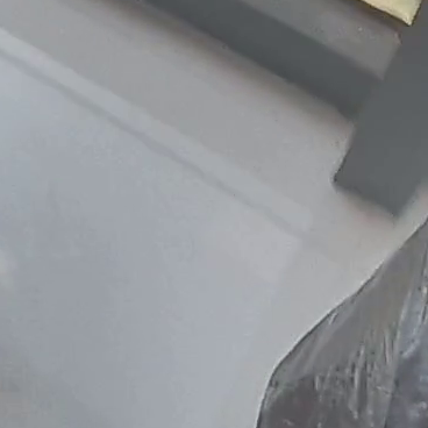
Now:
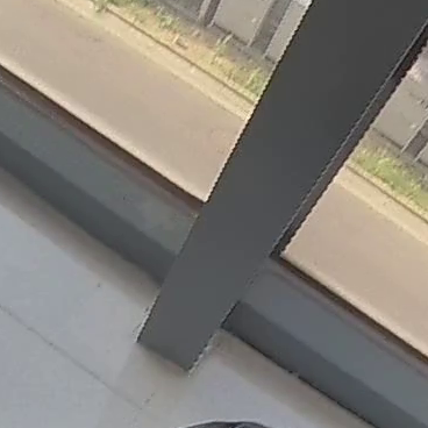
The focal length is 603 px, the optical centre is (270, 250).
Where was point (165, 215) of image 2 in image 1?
[360, 33]
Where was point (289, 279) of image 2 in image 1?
out of view
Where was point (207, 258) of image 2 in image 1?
out of view
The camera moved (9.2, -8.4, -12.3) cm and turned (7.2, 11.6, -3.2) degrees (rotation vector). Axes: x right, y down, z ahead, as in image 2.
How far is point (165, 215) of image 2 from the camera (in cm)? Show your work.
Same point in image 1: (360, 33)
Lens distortion: too large to triangulate
Depth ≈ 65.3 cm
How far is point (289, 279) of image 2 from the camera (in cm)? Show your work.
Same point in image 1: out of view, so can't triangulate
Depth ≈ 67.4 cm
